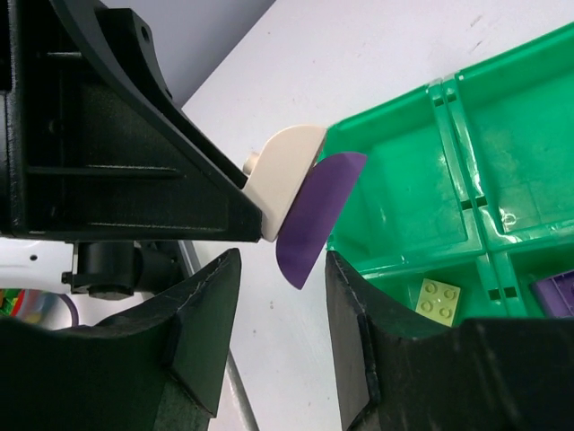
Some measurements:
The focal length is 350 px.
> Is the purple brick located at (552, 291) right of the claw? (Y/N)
Y.
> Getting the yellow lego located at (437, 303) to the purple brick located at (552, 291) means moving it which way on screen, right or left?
right
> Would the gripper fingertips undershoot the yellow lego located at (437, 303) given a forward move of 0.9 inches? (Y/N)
Y.
